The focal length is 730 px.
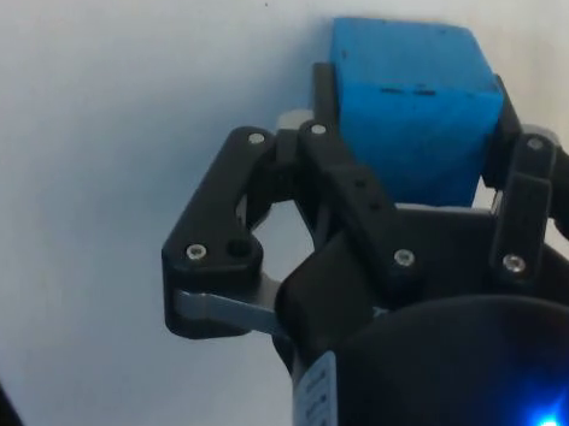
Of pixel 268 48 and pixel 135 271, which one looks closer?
pixel 268 48

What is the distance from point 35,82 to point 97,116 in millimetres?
26

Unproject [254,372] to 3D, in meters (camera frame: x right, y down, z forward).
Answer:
(-0.015, 0.084, 0.386)

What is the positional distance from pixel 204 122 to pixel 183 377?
15.7 cm

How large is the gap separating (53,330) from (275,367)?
11.3 centimetres

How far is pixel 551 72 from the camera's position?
0.283 m

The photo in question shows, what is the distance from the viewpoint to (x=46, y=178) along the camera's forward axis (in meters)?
0.308

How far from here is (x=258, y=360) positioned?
0.380 meters

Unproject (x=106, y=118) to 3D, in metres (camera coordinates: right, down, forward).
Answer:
(-0.070, -0.038, 0.291)

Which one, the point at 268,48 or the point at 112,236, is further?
the point at 112,236

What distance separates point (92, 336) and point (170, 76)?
6.02 inches

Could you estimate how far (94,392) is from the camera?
0.394m

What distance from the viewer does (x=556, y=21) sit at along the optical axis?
0.270m

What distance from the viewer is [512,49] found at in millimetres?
276

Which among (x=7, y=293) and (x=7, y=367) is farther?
(x=7, y=367)

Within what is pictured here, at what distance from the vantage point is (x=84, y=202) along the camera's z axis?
31.6cm

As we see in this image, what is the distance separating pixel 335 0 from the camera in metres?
0.263
